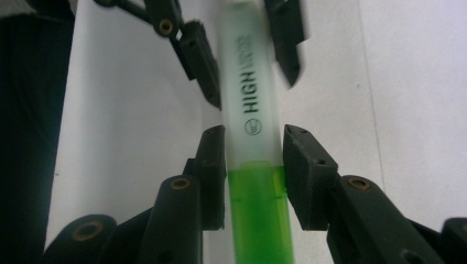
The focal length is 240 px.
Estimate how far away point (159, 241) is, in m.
0.049
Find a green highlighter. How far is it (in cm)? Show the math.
Position in the image: (253, 153)
Edge pixels: (226, 136), (278, 131)
Apparent size = sqrt((278 - 226)**2 + (136 - 131)**2) = 52 px
True size ~ 1.9 cm
Depth = focal length * true size / apparent size = 240 * 1.9 / 52 = 8.8 cm
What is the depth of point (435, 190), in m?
0.148
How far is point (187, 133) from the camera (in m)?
0.150
